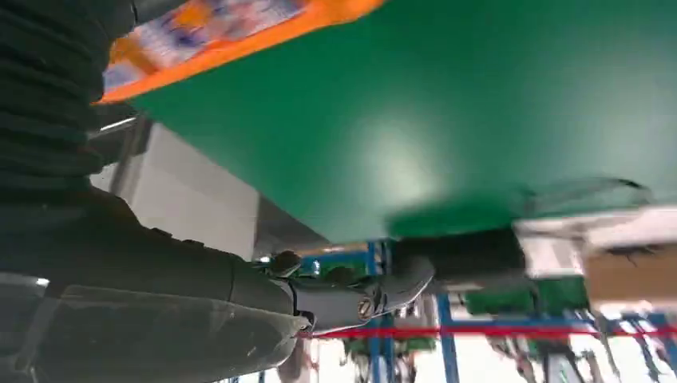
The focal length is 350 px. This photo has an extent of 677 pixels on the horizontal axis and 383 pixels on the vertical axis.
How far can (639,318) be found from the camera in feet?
5.773

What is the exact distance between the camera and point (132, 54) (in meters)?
0.195

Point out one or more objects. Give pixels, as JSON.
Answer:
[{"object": "orange bottle", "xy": [239, 23]}]

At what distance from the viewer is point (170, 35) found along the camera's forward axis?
0.186 metres
